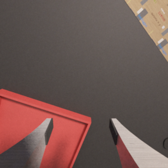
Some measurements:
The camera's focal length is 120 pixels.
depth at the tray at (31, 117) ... 9 inches
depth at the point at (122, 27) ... 8 inches
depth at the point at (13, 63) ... 8 inches
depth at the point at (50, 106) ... 9 inches
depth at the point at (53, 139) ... 10 inches
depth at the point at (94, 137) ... 10 inches
